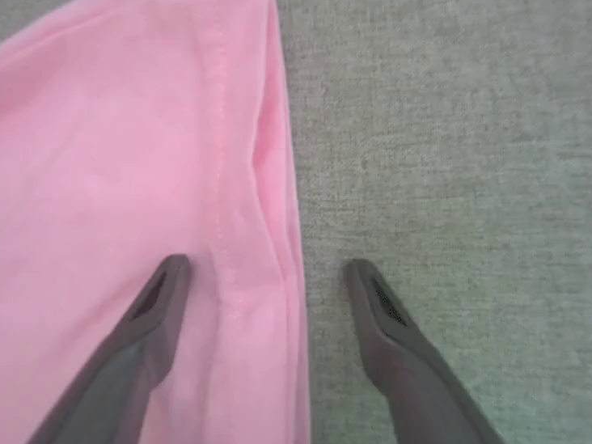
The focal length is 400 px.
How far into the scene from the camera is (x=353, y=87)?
10.7 cm

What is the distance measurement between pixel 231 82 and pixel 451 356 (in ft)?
0.280

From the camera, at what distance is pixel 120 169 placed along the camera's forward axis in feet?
0.348

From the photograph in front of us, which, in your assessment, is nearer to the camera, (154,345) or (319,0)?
(154,345)

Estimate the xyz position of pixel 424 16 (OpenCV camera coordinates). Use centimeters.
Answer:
(3.3, -5.4, 10.9)

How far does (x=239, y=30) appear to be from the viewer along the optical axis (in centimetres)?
10.5

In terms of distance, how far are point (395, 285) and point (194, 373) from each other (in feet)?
0.173

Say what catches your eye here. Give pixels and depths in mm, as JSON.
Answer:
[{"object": "stitched leg hem", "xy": [220, 142], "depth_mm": 103}]

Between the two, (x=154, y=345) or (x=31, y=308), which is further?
(x=31, y=308)

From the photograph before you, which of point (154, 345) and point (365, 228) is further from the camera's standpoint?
point (365, 228)

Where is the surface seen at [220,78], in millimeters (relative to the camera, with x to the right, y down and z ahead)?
(-20, -39, 106)

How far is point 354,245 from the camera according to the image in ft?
0.325

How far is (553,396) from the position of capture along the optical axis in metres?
0.089

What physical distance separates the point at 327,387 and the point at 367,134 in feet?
0.206

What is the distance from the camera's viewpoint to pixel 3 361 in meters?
0.099

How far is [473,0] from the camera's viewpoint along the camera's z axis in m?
0.108

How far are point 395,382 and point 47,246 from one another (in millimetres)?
95

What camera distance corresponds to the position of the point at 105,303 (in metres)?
0.101
